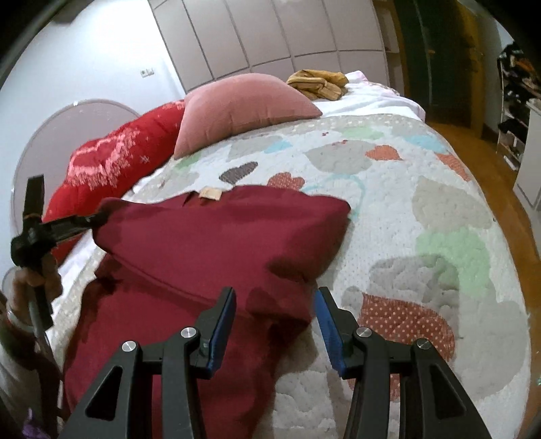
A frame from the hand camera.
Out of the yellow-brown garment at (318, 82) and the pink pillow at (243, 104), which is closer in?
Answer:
The pink pillow is in front.
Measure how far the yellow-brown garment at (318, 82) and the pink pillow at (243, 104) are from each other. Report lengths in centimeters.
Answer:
Estimated: 37 centimeters.
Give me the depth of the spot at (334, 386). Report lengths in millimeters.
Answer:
Approximately 120 millimeters.
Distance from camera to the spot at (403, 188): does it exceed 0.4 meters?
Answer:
no
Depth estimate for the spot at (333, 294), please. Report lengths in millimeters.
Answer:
About 172 millimeters.
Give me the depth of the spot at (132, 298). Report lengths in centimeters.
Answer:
22 centimeters from the camera.
